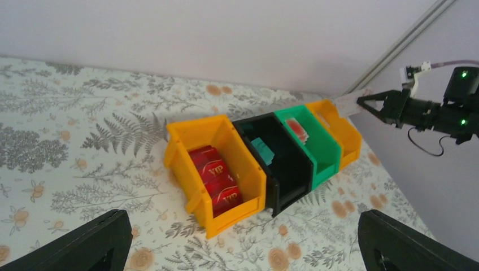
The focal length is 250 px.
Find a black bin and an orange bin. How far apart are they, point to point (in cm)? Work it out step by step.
Black bin: at (288, 171), depth ≈ 52.3 cm
Orange bin: at (195, 134), depth ≈ 43.6 cm
Difference in the image plane ≈ 20.0 cm
Depth difference = 52.3 − 43.6 = 8.7 cm
Straight-line distance = √(difference in the image plane² + depth difference²) = √(20.0² + 8.7²) = 21.8 cm
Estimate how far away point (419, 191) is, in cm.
73.2
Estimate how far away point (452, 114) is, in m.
0.45
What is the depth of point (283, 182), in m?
0.52
